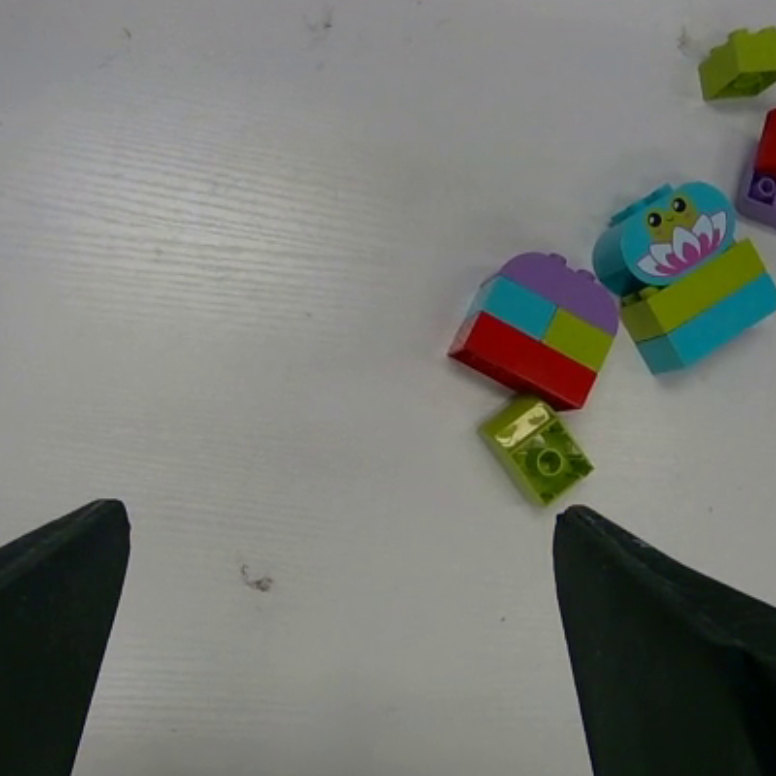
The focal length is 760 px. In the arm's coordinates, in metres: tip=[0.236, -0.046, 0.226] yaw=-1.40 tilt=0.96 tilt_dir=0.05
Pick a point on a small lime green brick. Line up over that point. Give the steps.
Small lime green brick: pixel (747, 61)
Where the gripper would land: (276, 497)
Gap right in the image ≈ 0.223 m
Gap up in the image ≈ 0.212 m
Image right, in the arm's axes = (cos(yaw), sin(yaw)) = (cos(-1.40), sin(-1.40)) = (0.170, -0.985)
Image up, in the arm's axes = (-sin(yaw), cos(yaw)) = (0.985, 0.170)
Move = gap right × image right + gap up × image up = 0.223 × (0.170, -0.985) + 0.212 × (0.985, 0.170) = (0.247, -0.184) m
Goal = tip + move = (0.236, -0.046) + (0.247, -0.184) = (0.483, -0.230) m
Length of the move = √(0.247² + (-0.184)²) = 0.308 m
Lined up before moving (within 0.02 m)? 0.308 ≥ 0.02, so no
